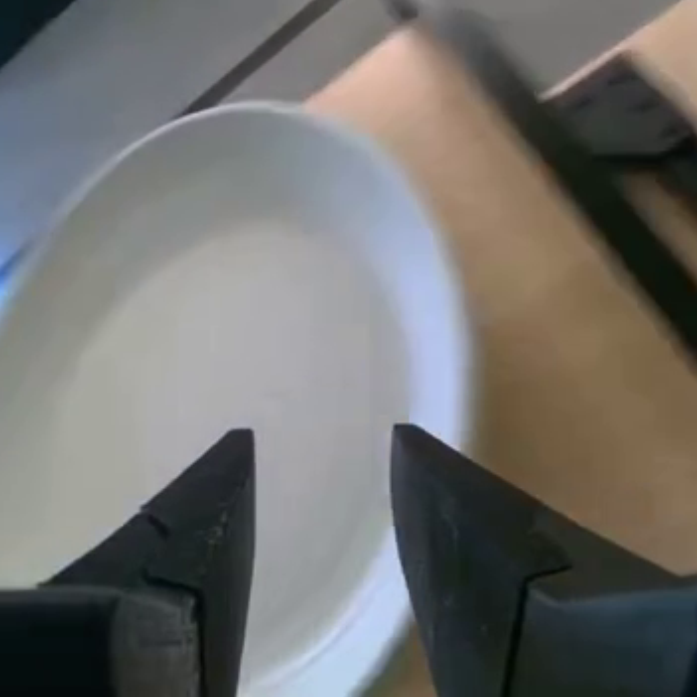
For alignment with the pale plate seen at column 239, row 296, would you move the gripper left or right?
left
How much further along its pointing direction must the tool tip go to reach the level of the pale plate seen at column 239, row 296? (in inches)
5.1
